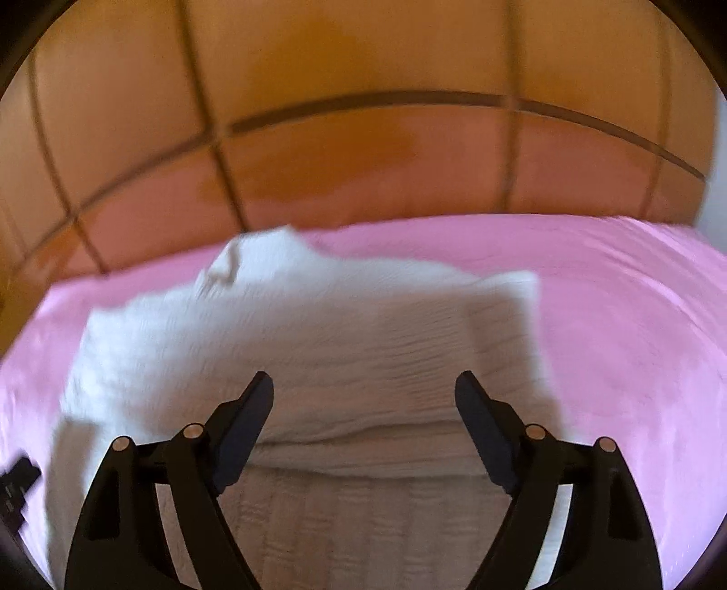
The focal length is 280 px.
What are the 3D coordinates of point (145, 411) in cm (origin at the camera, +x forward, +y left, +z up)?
(14.2, 15.0, -7.7)

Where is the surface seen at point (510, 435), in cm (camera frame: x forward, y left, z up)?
(6.9, -4.6, -4.0)

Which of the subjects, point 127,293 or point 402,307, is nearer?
point 402,307

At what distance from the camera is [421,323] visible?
0.177 m

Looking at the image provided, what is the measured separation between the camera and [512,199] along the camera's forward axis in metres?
0.336

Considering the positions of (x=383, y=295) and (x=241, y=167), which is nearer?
(x=383, y=295)

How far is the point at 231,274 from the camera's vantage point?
26.3cm

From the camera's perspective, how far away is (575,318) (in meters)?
0.193

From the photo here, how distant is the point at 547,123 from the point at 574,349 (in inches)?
11.33

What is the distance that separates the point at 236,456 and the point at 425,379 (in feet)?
0.348

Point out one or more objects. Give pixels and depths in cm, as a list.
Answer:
- sweater (341, 327): 18.5 cm

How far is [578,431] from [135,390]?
0.319m

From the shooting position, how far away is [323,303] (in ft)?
0.669

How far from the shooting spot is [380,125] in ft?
0.905

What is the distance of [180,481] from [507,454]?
3.54 inches

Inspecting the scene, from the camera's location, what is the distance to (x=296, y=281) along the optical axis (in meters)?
0.231

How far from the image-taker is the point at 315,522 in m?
0.113

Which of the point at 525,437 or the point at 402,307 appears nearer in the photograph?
the point at 525,437
